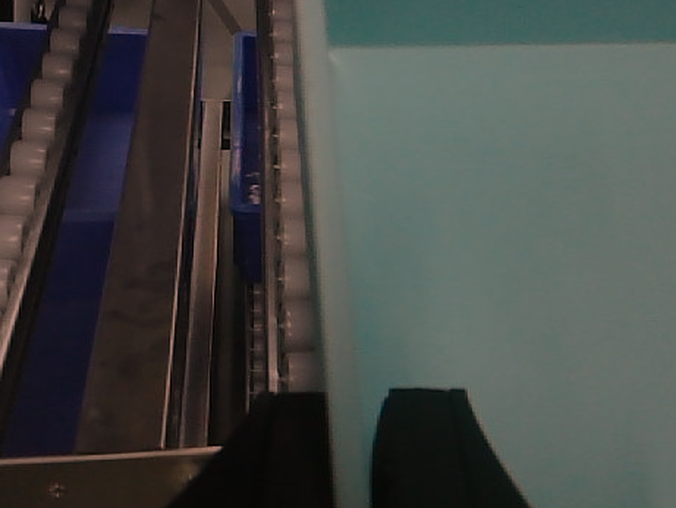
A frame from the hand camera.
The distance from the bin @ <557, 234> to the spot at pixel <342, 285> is 12 centimetres.
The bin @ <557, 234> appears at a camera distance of 22 centimetres.
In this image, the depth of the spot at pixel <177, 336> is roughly 36 centimetres.
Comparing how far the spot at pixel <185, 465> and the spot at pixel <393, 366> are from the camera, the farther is the spot at pixel <185, 465>.
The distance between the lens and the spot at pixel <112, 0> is 66 centimetres.
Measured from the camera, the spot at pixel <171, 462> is 32 centimetres away.
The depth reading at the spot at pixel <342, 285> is 12 centimetres.
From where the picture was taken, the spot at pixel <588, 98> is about 23 centimetres away.
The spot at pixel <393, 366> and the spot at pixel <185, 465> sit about 14 centimetres from each other.
